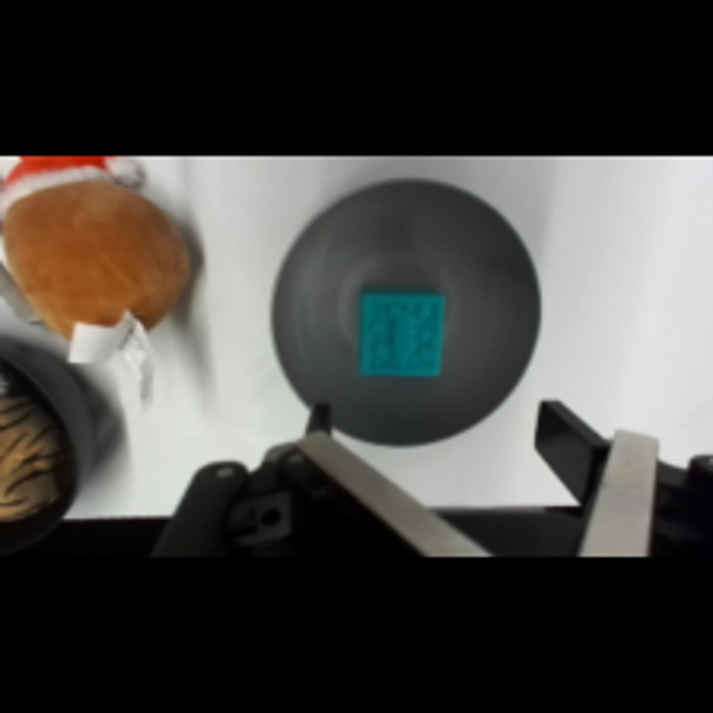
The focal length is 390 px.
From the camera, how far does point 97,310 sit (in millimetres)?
225

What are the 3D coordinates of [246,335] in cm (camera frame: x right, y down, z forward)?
(-8.8, -2.0, 30.4)

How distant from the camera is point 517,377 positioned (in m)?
0.27

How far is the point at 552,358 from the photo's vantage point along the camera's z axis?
1.028 ft

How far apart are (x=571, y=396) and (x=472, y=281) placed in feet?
0.44

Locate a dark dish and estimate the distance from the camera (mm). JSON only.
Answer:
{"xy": [49, 437], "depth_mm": 289}

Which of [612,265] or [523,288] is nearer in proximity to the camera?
[523,288]

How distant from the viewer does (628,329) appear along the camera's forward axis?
1.010ft

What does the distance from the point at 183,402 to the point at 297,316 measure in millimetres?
132

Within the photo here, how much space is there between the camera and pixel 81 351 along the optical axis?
21.6cm

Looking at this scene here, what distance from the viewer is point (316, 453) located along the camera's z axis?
4.09 inches

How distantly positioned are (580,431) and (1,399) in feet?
1.20

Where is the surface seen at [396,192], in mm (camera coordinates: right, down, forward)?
(24, -104, 236)

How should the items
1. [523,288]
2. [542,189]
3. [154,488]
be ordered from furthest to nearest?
[154,488] → [542,189] → [523,288]

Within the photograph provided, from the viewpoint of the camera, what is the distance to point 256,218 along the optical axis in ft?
0.92

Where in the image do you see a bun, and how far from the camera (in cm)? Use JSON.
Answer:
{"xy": [97, 256], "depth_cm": 21.8}

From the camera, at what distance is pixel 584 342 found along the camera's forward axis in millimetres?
310

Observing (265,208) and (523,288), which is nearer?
(523,288)

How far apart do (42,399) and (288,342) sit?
0.20 m
